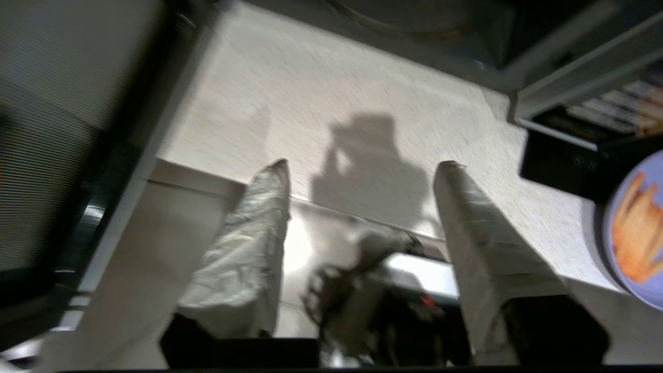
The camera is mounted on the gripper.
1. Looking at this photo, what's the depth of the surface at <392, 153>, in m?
Depth: 0.408 m.
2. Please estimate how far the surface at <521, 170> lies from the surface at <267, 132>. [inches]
12.4 in
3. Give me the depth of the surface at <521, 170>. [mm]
416 mm or so.
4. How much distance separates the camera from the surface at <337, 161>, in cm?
Looks like 40.3 cm.
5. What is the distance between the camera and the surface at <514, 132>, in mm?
Looks like 421 mm.
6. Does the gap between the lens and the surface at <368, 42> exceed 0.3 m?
Yes
